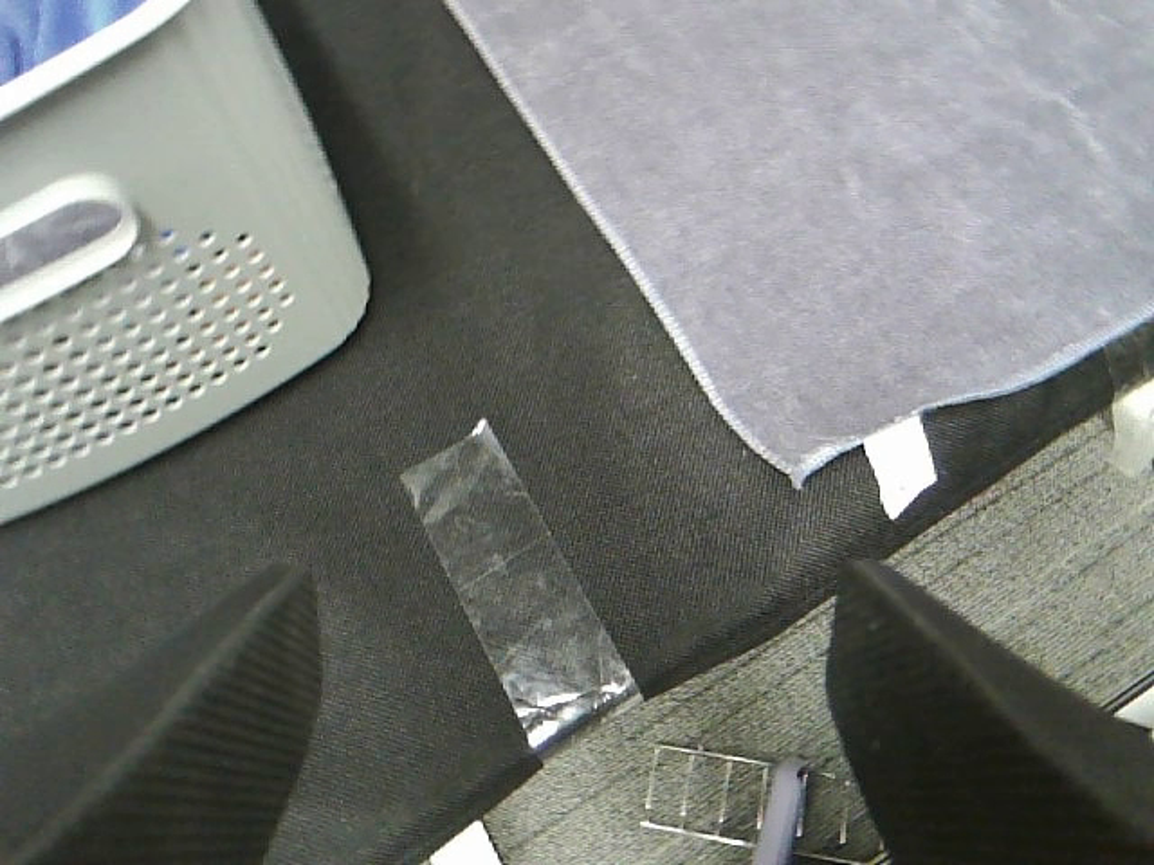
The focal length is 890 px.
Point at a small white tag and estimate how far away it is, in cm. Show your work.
Location: (898, 455)
Edges: (890, 425), (913, 499)
Span in the image = √((913 - 890)² + (499 - 425)²) = 77 px
True span ≈ 3.2 cm
Distance = focal length · true span / span in the image = 890 · 3.2 / 77 = 37.0 cm
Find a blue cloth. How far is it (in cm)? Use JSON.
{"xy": [29, 44], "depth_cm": 44.1}
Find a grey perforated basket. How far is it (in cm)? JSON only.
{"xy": [235, 283], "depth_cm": 34.5}
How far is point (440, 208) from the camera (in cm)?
45.6
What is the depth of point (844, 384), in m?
0.39
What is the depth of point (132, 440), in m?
0.38
